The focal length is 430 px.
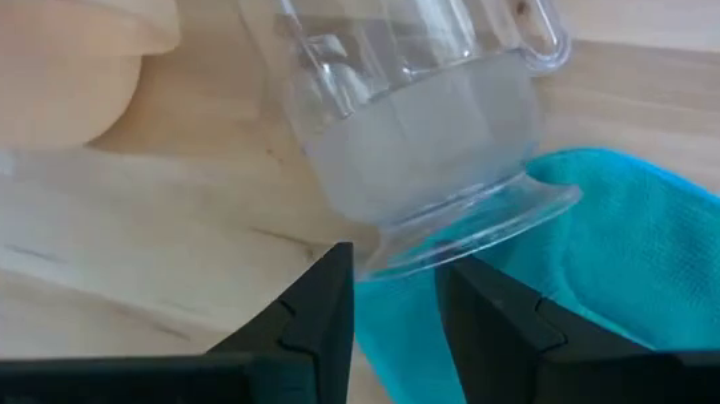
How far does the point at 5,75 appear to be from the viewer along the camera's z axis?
0.413ft

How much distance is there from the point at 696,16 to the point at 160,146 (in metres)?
0.20

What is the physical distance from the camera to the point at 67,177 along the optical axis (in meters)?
0.20

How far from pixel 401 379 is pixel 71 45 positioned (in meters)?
0.16

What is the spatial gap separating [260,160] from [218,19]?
60mm

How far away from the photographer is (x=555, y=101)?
148 millimetres

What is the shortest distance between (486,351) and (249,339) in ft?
0.14

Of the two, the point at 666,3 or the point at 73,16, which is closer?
the point at 73,16

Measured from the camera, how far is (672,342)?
0.471 feet

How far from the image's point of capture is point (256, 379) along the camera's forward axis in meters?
0.04

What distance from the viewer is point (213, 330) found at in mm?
188

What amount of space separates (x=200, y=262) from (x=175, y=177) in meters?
0.04

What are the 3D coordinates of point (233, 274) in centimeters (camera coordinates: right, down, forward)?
(-5.3, 3.0, 18.4)

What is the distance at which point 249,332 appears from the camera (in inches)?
2.50

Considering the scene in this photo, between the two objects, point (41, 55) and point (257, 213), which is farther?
point (257, 213)

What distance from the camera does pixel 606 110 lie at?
0.14m

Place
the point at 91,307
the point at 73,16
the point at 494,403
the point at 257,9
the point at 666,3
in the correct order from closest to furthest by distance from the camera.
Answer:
1. the point at 494,403
2. the point at 73,16
3. the point at 666,3
4. the point at 257,9
5. the point at 91,307

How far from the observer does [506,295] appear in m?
0.08

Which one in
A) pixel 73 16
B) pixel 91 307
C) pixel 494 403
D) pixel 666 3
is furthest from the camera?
pixel 91 307

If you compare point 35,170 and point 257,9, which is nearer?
point 257,9

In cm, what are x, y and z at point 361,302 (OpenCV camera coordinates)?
(0.1, 3.8, 16.4)

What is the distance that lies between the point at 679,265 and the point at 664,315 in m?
0.02

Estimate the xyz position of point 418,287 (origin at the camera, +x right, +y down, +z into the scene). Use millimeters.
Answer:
(22, 32, 161)
